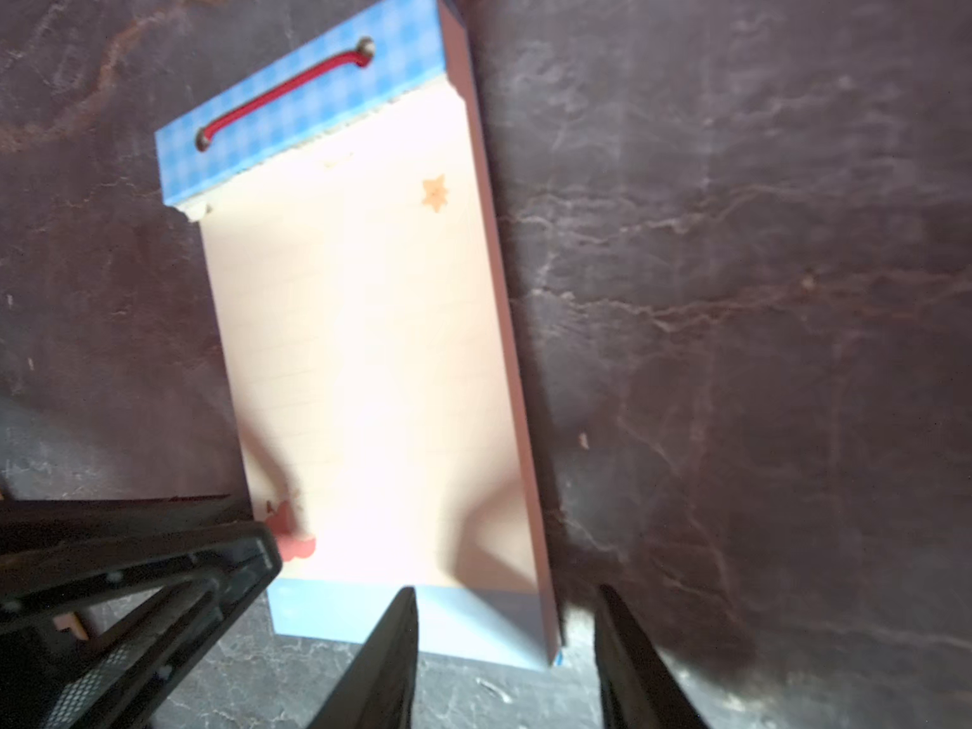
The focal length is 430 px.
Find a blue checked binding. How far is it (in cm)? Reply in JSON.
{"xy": [352, 91], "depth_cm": 9.5}
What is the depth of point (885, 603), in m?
0.083
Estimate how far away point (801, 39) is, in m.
0.080
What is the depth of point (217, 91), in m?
0.136
